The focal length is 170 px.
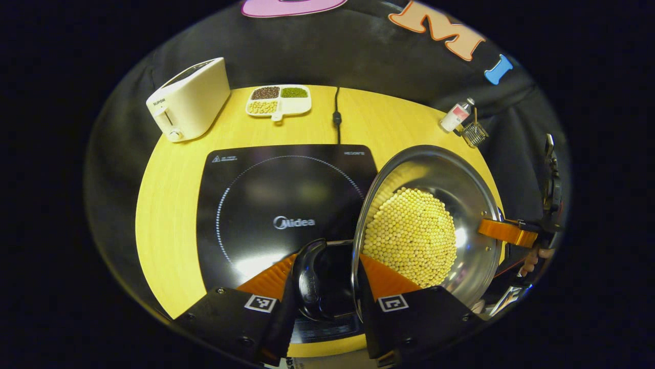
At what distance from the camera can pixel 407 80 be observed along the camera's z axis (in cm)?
37.3

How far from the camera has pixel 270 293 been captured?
73 mm

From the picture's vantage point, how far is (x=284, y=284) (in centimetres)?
8.7

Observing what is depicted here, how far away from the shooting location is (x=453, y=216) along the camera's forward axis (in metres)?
0.20

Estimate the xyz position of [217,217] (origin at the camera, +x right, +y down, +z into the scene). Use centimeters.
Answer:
(-14.3, 4.2, 17.5)

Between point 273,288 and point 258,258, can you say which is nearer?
point 273,288

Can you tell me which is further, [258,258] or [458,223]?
[458,223]

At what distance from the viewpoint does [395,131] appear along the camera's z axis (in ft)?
1.24

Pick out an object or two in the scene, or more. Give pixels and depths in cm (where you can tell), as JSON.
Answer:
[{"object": "round yellow table", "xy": [169, 195]}, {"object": "white toaster", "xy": [189, 100]}, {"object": "black induction cooktop", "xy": [276, 205], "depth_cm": 19.6}, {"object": "steel pot", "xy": [468, 192], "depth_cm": 18.1}]

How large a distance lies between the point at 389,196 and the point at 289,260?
0.14 m

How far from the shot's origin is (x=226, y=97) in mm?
305

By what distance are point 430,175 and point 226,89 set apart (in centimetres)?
50.4

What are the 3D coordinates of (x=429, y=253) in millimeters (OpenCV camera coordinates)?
(134, 98, 170)

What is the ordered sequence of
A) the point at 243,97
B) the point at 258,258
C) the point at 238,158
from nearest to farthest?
the point at 258,258 → the point at 238,158 → the point at 243,97

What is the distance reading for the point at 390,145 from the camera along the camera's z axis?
13.84 inches

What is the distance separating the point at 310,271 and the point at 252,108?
0.38 m

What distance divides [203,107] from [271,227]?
1.010 ft

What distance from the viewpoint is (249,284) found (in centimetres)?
7.8
